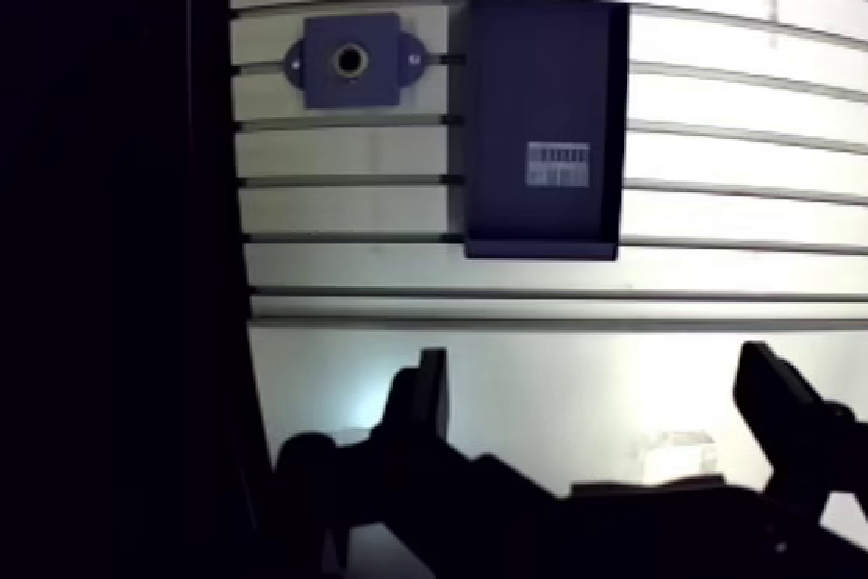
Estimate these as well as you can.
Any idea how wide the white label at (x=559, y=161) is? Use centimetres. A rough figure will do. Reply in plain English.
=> In reality, the white label at (x=559, y=161) is 4 centimetres wide.
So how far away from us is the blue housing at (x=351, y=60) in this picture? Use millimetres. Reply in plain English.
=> Along the camera's viewing axis, the blue housing at (x=351, y=60) is 439 millimetres out.
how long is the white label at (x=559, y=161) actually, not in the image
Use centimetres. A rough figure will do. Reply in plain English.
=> Measured along its longest side, the white label at (x=559, y=161) is about 5 centimetres.
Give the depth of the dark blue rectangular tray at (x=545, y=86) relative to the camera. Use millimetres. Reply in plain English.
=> The dark blue rectangular tray at (x=545, y=86) lies at roughly 461 millimetres from the camera.
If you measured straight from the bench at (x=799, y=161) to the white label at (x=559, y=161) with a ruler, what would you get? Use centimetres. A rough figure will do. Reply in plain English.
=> The vector from the bench at (x=799, y=161) to the white label at (x=559, y=161) has a length of 23 centimetres.
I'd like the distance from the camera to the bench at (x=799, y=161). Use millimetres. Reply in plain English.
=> The bench at (x=799, y=161) lies at roughly 485 millimetres from the camera.
